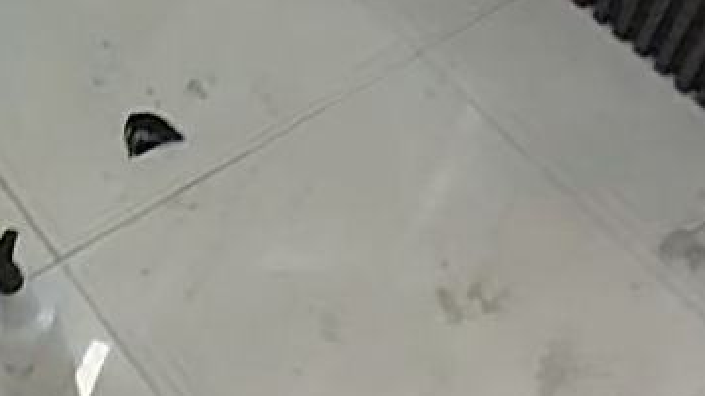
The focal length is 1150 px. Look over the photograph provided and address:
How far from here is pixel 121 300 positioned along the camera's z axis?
1.391 metres

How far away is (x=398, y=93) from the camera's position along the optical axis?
164.3 cm

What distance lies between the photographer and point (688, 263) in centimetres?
152.5

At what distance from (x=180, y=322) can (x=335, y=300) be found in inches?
7.55

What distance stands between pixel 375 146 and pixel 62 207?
1.458 ft

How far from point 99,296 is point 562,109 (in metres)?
0.713

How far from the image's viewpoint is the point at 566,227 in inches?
60.42

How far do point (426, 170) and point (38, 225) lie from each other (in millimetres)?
552

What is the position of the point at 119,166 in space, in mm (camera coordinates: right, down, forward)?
(-320, -44, 1559)

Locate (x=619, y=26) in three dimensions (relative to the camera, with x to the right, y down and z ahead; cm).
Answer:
(36.4, -23.8, 168.1)

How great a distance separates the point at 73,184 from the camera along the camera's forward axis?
1527 mm

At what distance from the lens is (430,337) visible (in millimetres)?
1413

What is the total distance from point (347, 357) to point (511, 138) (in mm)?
468

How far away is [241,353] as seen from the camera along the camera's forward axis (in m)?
1.384

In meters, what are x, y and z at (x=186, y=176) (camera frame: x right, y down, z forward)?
(-0.224, -0.029, 1.539)

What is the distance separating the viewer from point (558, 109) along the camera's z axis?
1689 mm

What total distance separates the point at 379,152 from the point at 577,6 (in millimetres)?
351

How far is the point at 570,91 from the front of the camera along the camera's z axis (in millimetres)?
1685
